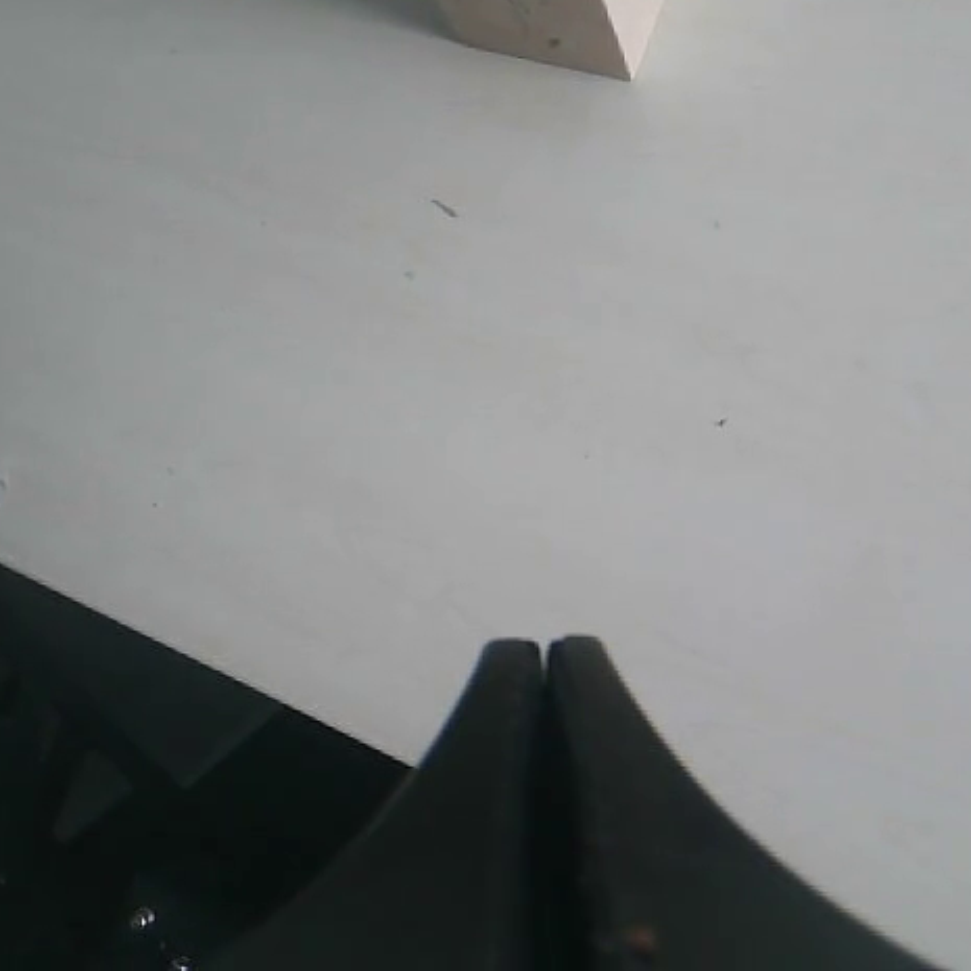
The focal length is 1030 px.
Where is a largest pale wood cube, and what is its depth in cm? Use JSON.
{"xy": [583, 19], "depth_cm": 38.6}
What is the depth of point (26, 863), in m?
0.437
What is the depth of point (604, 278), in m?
0.413
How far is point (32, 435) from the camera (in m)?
0.481
